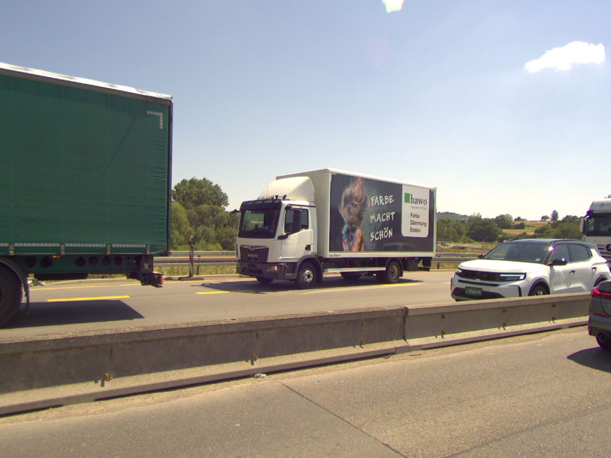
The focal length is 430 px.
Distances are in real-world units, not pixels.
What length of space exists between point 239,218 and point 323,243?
2.76 m

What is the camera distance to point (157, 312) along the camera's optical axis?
7.85 meters

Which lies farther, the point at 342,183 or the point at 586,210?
the point at 586,210

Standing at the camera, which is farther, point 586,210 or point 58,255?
point 586,210

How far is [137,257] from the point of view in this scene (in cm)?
777

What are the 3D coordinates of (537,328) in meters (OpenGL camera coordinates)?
(4.00, -1.65, -7.65)

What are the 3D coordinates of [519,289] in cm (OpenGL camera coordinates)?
(434, -118, -899)

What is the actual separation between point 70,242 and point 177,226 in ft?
6.00

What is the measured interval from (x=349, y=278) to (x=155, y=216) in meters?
9.61

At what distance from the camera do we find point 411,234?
16.3 metres

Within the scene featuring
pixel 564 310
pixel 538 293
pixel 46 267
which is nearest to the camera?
pixel 564 310

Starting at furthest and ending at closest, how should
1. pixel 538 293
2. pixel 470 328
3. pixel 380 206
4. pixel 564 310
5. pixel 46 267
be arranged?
pixel 380 206 → pixel 538 293 → pixel 46 267 → pixel 470 328 → pixel 564 310

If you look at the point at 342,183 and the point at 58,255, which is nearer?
the point at 58,255

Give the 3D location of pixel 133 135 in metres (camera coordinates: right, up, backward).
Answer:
(-3.00, 1.57, -7.26)

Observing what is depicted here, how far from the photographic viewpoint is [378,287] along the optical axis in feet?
43.1

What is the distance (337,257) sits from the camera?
14.7m

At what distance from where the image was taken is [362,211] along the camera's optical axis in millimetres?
14262

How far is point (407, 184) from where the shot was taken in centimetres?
1607

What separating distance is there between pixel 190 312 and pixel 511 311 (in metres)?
5.69

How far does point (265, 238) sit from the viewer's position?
12421mm

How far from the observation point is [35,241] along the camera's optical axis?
6.48 metres

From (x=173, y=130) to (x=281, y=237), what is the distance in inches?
202

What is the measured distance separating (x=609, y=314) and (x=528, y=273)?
4008mm
